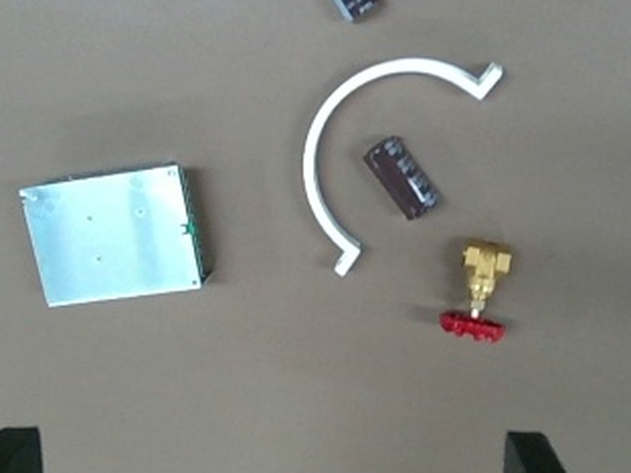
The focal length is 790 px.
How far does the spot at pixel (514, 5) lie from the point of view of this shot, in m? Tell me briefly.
The camera is 0.571 m from the spot at pixel (514, 5).
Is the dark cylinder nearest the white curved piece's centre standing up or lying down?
It is lying down on its side.
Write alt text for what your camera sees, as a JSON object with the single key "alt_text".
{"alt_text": "Overhead view of a metal box, a white C-shaped piece, dark cylindrical parts and a brass valve with a red handle on a plain grey-brown surface, with dark gripper tips at the bottom corners."}
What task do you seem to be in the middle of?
I seem to be hovering with an open, empty gripper over scattered hardware parts, perhaps about to pick one up.
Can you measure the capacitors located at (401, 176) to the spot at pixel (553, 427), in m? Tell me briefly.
Close to 0.251 m.
